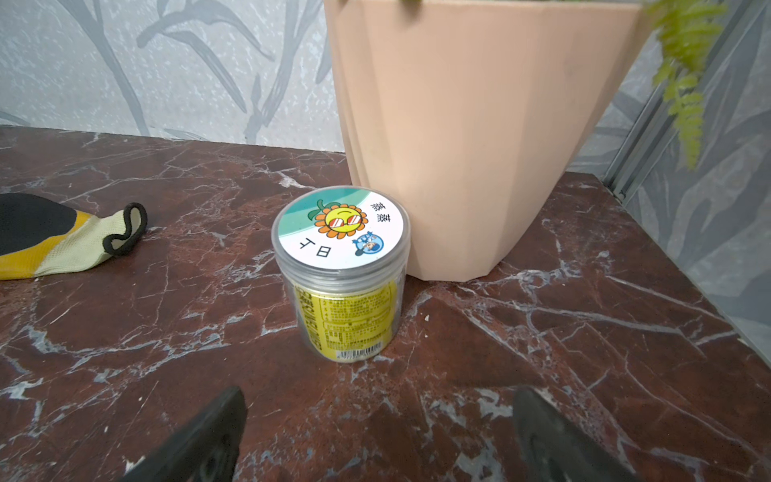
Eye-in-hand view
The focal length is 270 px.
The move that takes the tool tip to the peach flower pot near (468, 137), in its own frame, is 4.8 cm to the right, 7.0 cm up and 9.1 cm forward.
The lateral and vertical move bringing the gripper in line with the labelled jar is 2.0 cm to the left and 1.3 cm up.
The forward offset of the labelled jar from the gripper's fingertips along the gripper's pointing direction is 5.6 cm.
